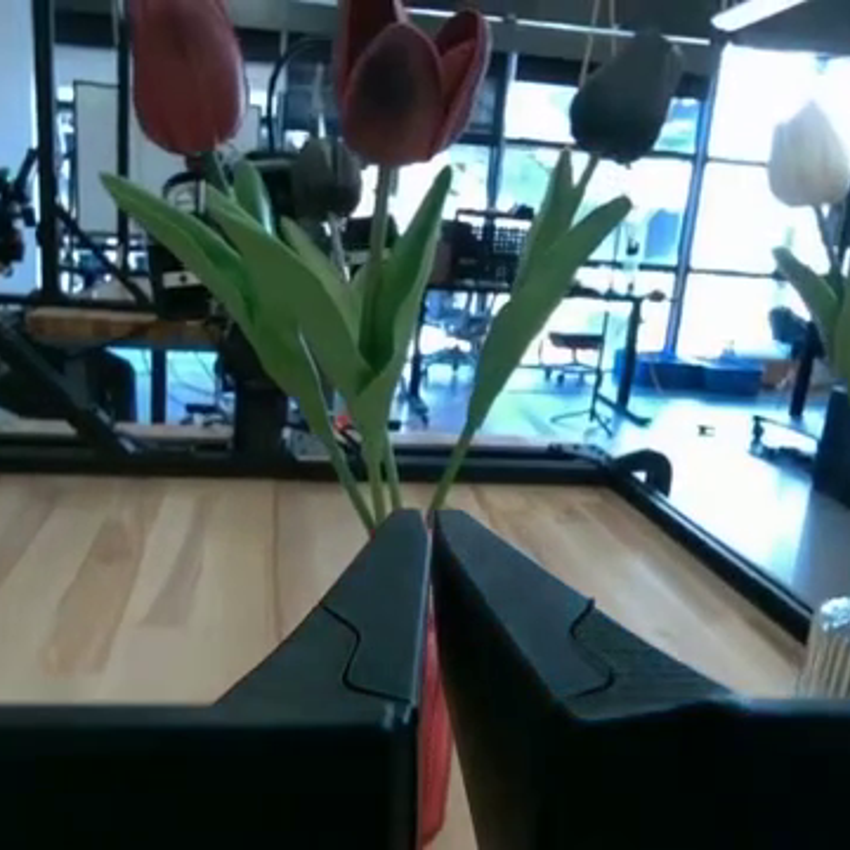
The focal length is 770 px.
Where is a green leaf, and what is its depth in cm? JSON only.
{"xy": [173, 225], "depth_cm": 23.7}
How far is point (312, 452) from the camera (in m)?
0.792
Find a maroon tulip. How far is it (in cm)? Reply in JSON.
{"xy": [190, 62], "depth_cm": 20.1}
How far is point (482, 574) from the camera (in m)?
0.082
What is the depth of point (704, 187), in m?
4.748
